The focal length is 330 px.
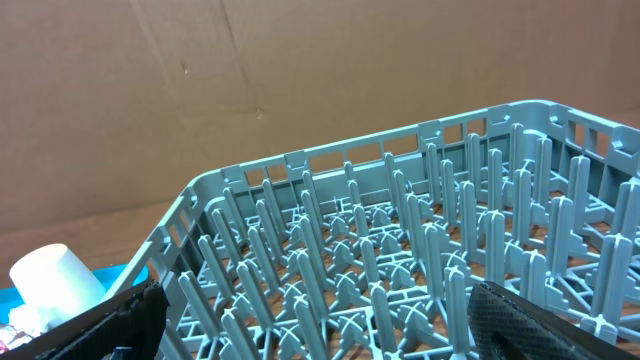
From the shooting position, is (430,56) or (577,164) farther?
(430,56)

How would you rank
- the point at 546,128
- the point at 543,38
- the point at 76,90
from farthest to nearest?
the point at 76,90 → the point at 543,38 → the point at 546,128

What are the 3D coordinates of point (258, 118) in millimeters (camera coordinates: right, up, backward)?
(-107, 110, -594)

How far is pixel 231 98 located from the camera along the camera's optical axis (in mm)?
580

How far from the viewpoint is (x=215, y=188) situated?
45.6 cm

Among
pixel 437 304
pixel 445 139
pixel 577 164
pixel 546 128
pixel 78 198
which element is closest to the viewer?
pixel 437 304

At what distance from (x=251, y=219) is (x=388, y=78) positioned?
327 mm

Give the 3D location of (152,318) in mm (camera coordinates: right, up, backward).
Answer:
(-45, -38, -88)

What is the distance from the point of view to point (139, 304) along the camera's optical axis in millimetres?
81

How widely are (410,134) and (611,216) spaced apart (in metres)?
0.229

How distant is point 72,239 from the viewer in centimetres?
62.5

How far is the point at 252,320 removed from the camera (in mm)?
340

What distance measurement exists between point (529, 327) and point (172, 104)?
628 millimetres

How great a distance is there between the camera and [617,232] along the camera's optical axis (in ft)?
0.926

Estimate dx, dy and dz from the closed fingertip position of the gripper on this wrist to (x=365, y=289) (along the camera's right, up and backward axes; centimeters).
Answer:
(5.2, -8.4, -25.2)

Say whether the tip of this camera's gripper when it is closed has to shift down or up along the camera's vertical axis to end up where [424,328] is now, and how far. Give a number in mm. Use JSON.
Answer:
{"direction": "down", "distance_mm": 91}

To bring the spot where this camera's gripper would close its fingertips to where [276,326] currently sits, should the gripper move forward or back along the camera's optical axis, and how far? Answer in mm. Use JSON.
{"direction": "forward", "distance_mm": 216}

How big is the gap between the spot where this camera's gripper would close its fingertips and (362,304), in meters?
0.251

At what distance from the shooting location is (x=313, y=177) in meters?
0.467

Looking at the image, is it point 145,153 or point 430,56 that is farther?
point 145,153

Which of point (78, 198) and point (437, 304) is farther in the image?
point (78, 198)

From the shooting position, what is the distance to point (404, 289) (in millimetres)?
331

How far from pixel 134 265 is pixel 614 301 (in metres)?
0.381

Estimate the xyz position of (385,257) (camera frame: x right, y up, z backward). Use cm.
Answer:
(7.9, -9.1, -37.3)

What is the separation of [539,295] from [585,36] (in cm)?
48.7

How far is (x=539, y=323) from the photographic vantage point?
0.067 metres

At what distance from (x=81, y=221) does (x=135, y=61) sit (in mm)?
374
